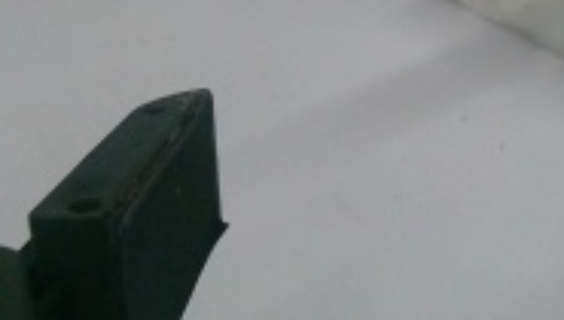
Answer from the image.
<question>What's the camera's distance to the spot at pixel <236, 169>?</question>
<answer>264 mm</answer>
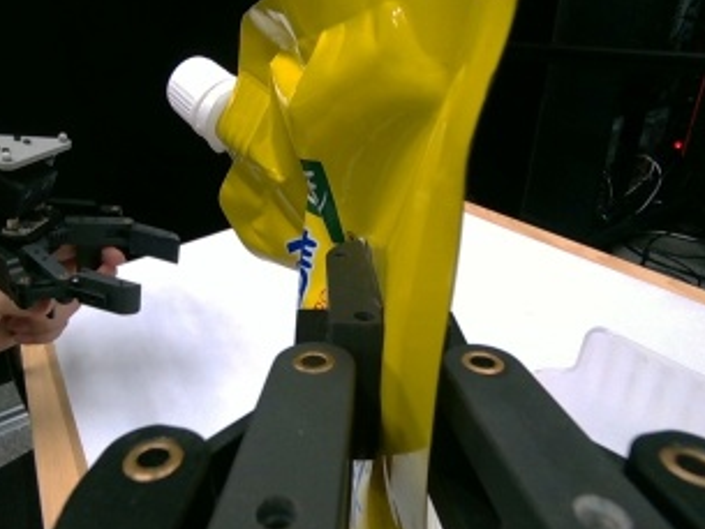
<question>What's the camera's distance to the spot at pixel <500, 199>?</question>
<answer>1699 mm</answer>
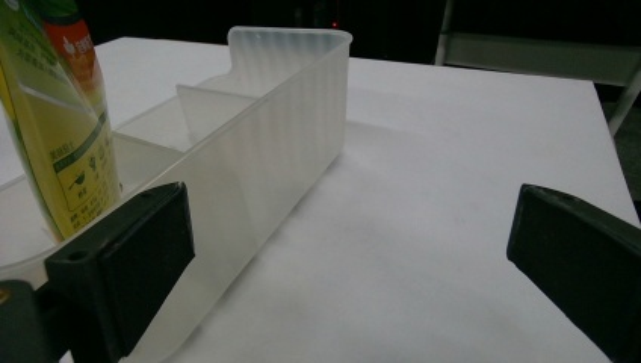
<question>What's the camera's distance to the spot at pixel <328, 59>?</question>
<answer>198 mm</answer>
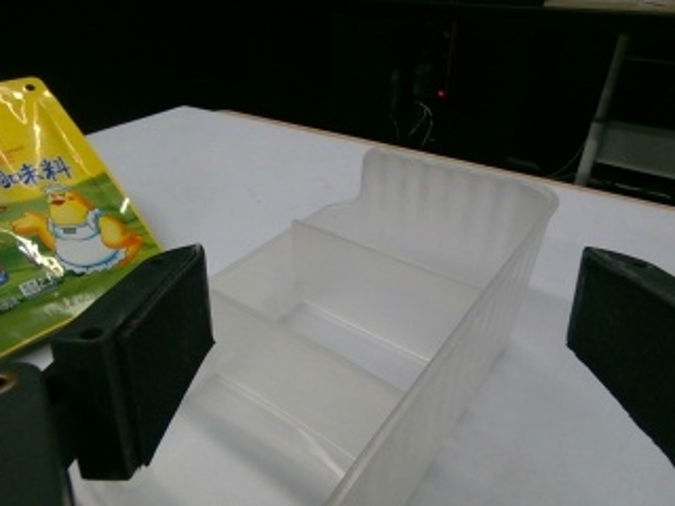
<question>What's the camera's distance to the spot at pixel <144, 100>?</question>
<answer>1216 mm</answer>
